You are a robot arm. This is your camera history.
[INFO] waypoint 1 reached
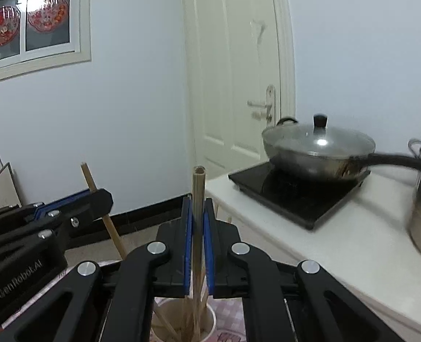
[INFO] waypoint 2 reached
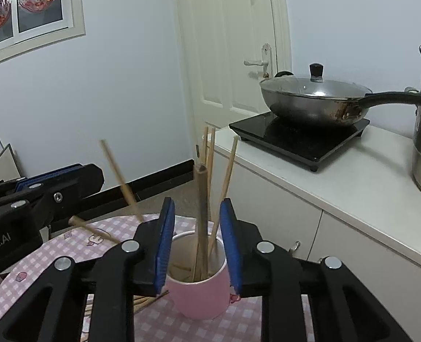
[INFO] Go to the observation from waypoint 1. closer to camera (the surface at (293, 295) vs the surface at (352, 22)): The surface at (293, 295).
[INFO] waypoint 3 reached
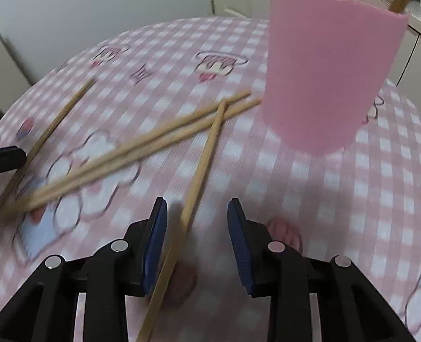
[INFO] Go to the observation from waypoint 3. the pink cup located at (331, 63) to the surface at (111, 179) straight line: 0.15 metres.
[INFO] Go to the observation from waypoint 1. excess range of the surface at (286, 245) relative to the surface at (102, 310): 0.34 metres.
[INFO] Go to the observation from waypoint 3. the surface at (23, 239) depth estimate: 0.13 metres.
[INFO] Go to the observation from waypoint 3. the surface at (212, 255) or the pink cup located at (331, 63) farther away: The surface at (212, 255).
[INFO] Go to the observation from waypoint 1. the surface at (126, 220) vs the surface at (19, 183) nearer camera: The surface at (19, 183).
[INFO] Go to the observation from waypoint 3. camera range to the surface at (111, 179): 0.15 metres.
